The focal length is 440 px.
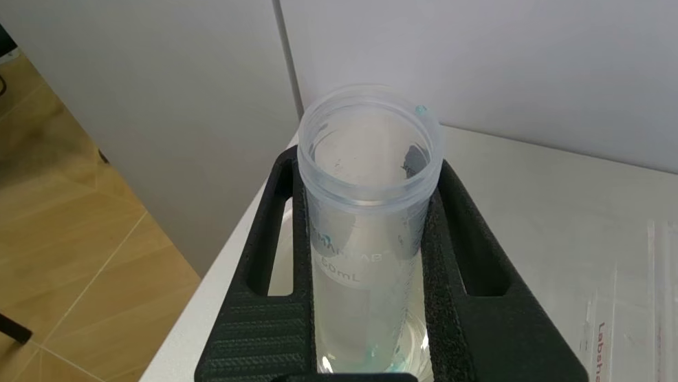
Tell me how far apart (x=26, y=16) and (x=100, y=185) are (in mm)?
933

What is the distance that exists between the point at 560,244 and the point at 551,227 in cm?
1.3

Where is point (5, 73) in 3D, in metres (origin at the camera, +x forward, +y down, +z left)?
(1.745, -0.482, 1.376)

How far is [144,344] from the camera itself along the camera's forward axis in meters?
1.012

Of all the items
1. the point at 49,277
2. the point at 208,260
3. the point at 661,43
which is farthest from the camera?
the point at 49,277

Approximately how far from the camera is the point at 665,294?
0.745 feet

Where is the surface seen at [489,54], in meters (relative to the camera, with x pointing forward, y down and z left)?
(0.267, -0.083, -0.090)

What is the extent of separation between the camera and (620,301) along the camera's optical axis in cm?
23.0

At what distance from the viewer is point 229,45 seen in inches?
14.40

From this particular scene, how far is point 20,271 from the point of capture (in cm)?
117.8

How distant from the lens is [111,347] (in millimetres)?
1017

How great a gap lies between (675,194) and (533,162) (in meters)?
0.078

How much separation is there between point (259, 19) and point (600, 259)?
272mm

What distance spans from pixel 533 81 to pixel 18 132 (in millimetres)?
1788

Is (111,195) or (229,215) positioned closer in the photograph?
(229,215)

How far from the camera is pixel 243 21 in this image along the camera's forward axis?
33.5cm

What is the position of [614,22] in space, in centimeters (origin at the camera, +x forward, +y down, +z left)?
(22.4, -8.5, -13.8)

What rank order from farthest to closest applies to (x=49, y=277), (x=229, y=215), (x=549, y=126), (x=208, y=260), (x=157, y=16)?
(x=49, y=277)
(x=208, y=260)
(x=229, y=215)
(x=157, y=16)
(x=549, y=126)

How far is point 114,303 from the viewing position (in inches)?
42.69

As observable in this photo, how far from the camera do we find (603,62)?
0.242 metres

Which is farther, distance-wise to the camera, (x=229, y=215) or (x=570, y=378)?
(x=229, y=215)

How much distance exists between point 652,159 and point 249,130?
0.340 metres

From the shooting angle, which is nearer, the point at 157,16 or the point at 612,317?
the point at 612,317
